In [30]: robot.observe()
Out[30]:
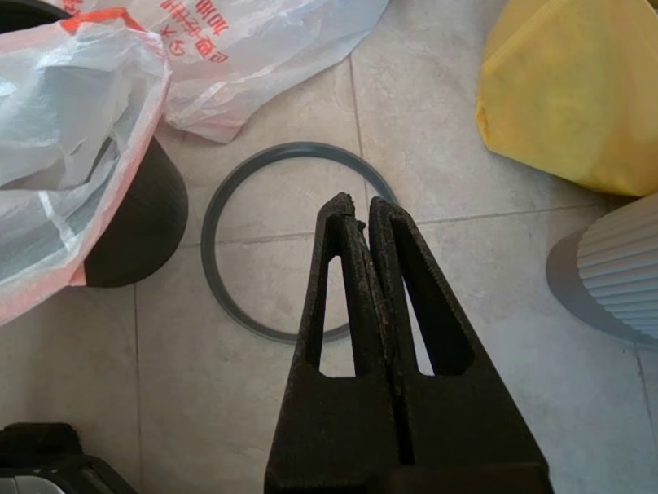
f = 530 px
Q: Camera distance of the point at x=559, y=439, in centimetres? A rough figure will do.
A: Roughly 62 cm.
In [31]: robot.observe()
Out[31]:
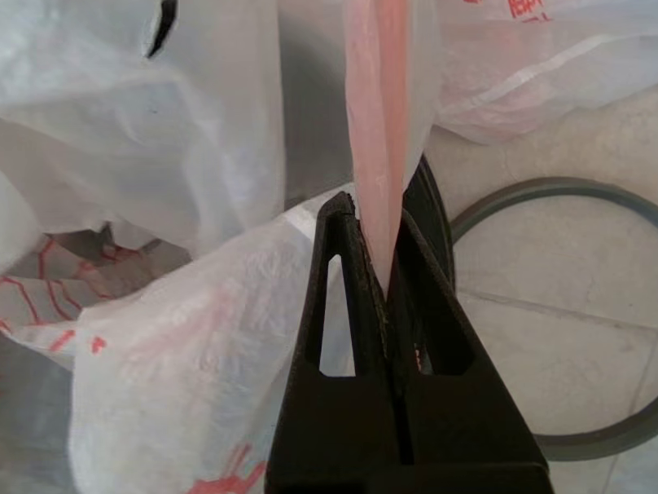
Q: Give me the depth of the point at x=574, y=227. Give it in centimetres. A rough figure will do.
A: Roughly 44 cm.
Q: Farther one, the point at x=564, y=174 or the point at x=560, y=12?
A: The point at x=564, y=174.
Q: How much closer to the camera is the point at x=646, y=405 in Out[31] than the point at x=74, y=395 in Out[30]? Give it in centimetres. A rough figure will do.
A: 17 cm.
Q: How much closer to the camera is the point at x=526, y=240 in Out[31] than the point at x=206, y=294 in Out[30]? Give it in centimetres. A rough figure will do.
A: 21 cm.
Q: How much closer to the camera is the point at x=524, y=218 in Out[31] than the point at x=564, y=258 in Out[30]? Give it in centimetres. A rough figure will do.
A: 18 cm.
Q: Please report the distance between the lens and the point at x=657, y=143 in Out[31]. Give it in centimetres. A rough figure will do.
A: Roughly 41 cm.
